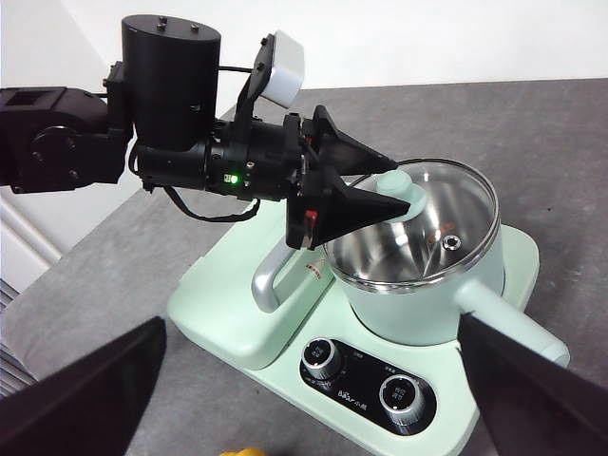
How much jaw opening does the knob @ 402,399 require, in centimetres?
Around 3.2 centimetres.
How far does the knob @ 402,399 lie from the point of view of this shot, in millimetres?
Around 341 millimetres.
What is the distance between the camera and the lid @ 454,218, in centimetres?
Around 37.5 centimetres.
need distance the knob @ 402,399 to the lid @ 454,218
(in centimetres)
Around 15.8 centimetres.
